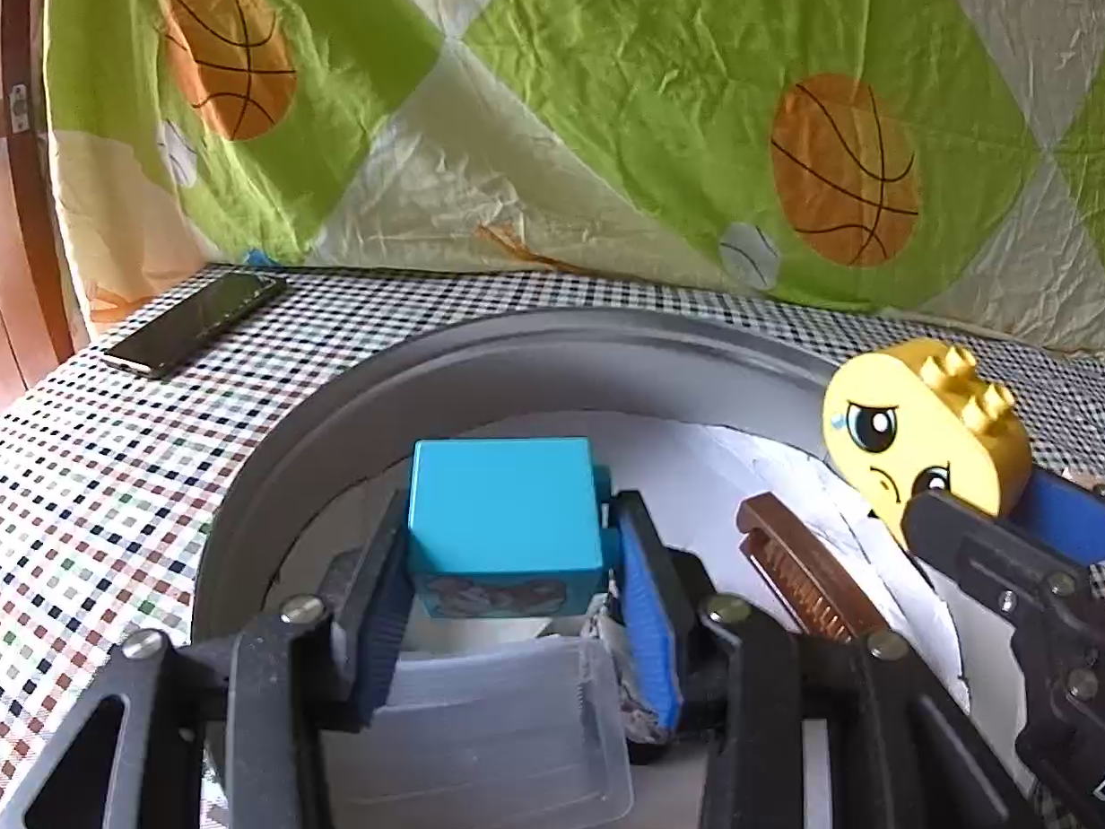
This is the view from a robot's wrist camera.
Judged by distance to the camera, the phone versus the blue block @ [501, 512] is farther.
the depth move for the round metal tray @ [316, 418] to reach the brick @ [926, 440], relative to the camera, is closer
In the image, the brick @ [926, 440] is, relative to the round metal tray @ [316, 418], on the right.
